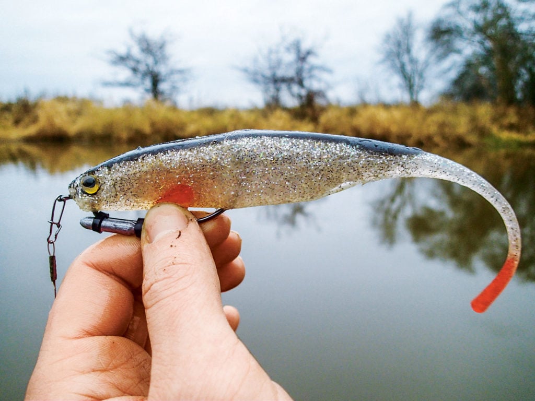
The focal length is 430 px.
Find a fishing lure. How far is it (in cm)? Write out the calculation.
Position in the image: (269, 178)
Edges: (76, 178), (503, 197)
Apparent size = sqrt((503 - 76)^2 + (197 - 178)^2) = 427 px
True size: about 14.0 cm
Depth = focal length * true size / apparent size = 430 * 14.0 / 427 = 14.1 cm
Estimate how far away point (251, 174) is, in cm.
14.1
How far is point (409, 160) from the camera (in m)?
0.135
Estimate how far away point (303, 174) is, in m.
0.140
